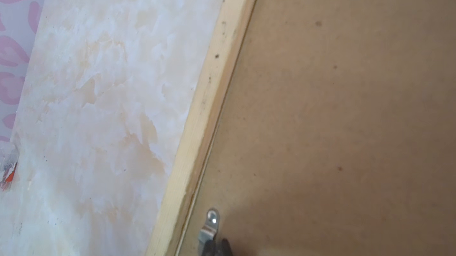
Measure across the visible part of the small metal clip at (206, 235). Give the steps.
Actual size ≈ 2.3 cm
Edge pixels: (199, 254), (216, 210)
Size in pixels = √((216 − 199)² + (254 − 210)²) = 47 px
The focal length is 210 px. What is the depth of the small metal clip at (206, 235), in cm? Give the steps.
Distance from the camera = focal length × actual size / size in pixels = 210 × 2.3 / 47 = 10.3 cm
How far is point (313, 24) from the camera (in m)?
0.088
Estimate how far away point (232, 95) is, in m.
0.107
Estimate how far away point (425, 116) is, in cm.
6.6
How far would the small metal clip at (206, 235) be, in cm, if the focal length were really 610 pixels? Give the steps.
Distance from the camera = focal length × actual size / size in pixels = 610 × 2.3 / 47 = 29.9 cm
